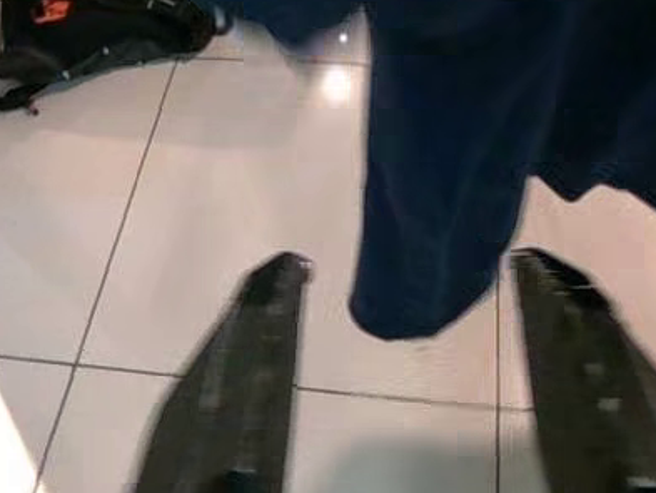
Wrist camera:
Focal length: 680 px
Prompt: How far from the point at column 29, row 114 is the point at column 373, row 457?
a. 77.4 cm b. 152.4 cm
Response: a

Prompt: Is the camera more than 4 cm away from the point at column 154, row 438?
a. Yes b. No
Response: a

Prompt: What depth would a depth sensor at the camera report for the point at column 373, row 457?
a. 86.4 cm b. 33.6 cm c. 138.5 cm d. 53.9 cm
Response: a

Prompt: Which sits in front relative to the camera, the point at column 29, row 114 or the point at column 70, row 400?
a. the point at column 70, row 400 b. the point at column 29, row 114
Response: a

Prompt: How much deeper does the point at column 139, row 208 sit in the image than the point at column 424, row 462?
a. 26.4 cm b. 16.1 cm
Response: b

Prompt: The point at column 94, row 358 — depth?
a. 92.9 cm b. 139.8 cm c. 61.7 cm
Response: a

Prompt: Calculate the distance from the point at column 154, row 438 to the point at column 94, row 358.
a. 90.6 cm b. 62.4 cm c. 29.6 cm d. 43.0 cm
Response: a

